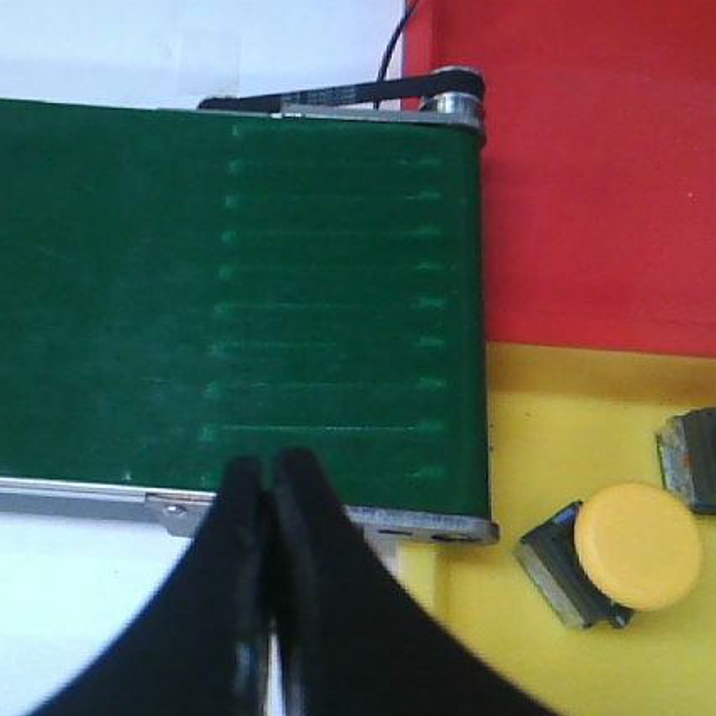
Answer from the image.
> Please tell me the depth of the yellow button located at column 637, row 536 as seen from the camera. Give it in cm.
~25.1 centimeters
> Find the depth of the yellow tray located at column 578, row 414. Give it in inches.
~13.5 inches
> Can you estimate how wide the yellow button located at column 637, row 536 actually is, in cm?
~3.7 centimeters
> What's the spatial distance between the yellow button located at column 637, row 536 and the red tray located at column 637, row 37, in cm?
~27.5 centimeters
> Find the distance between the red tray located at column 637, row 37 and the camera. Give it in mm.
~422 millimeters
